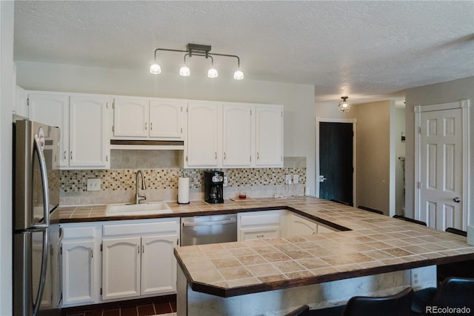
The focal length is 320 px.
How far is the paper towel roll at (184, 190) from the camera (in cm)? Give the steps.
Edge pixels: (182, 176), (182, 204)
Physical size ≈ 30.6 cm
Size in the image = 204 - 176 = 28 px
Distance = focal length · physical size / size in the image = 320 · 30.6 / 28 = 349.7 cm
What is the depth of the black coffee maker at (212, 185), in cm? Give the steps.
Edge pixels: (214, 170), (213, 203)
Physical size ≈ 38.3 cm
Size in the image = √((214 - 213)² + (203 - 170)²) = 33 px
Distance = focal length · physical size / size in the image = 320 · 38.3 / 33 = 371.4 cm
